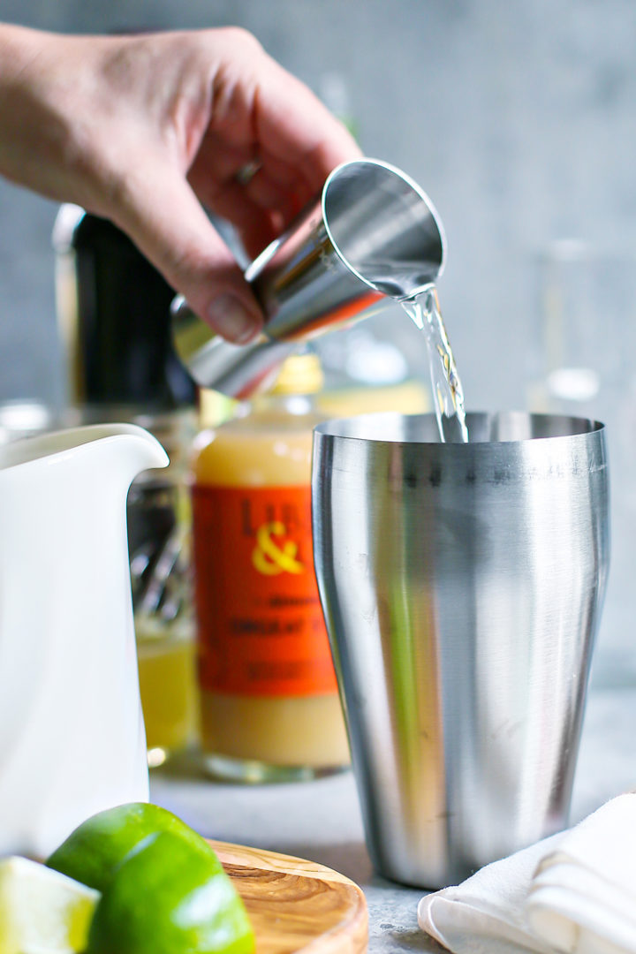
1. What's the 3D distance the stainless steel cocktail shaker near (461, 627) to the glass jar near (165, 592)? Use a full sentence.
The direct distance between the stainless steel cocktail shaker near (461, 627) and the glass jar near (165, 592) works out to 22.7 cm.
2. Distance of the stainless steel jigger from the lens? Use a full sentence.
The stainless steel jigger is at a depth of 55.2 cm.
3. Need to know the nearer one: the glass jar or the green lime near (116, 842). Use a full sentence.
Of the glass jar and the green lime near (116, 842), the lower depth value goes to the green lime.
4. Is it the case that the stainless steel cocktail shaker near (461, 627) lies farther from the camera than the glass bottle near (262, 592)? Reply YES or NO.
NO
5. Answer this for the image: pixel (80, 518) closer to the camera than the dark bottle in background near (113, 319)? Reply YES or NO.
YES
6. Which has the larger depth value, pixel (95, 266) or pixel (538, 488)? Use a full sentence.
Between pixel (95, 266) and pixel (538, 488), the object deeper in the scene is pixel (95, 266).
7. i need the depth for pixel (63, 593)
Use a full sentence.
The distance between the lens and pixel (63, 593) is 49.4 cm.
